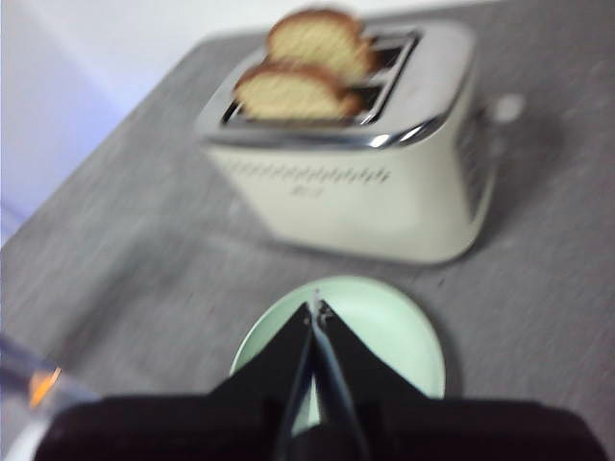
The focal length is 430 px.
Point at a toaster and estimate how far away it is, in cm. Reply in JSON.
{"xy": [391, 181], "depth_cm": 33.5}
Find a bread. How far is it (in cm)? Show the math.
Location: (323, 37)
Edge pixels: (273, 26), (375, 55)
Span in pixels = sqrt((375 - 273)^2 + (55 - 26)^2) = 106 px
True span ≈ 9.7 cm
Distance from the camera = focal length * true span / span in pixels = 430 * 9.7 / 106 = 39.3 cm
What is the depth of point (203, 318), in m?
0.511
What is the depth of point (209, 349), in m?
0.480
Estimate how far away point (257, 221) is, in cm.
58.0
